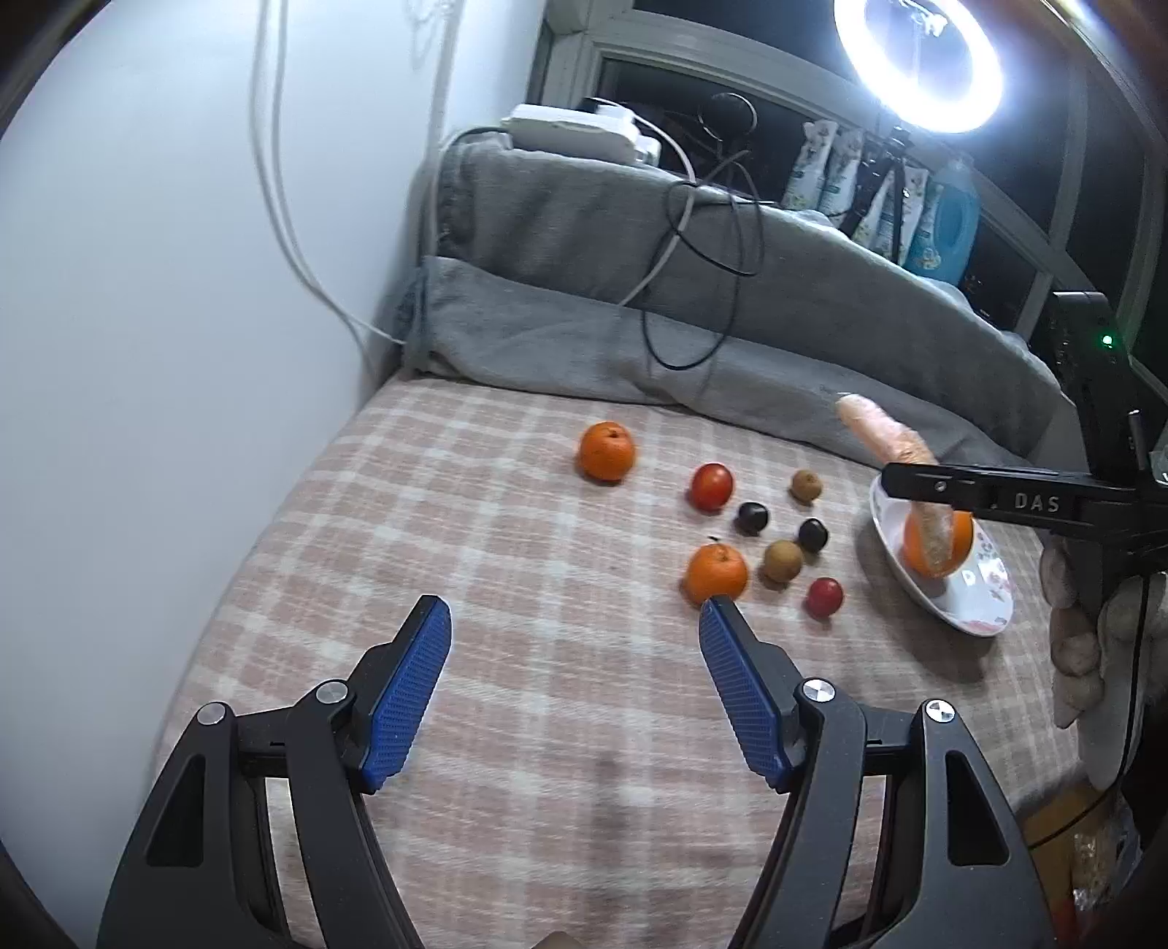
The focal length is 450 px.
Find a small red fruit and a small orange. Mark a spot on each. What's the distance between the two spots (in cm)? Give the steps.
Small red fruit: at (712, 489), depth ≈ 29.5 cm
Small orange: at (606, 456), depth ≈ 29.5 cm
Gap across the image ≈ 7.5 cm
Depth gap = 29.5 - 29.5 = 0.0 cm
Distance = √(gap across the image² + depth gap²) = √(7.5² + 0.0²) = 7.5 cm
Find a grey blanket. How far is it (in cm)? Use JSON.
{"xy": [545, 239], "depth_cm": 36.2}
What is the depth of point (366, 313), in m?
0.320
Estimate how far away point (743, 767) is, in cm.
17.0
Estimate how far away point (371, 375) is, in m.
0.359
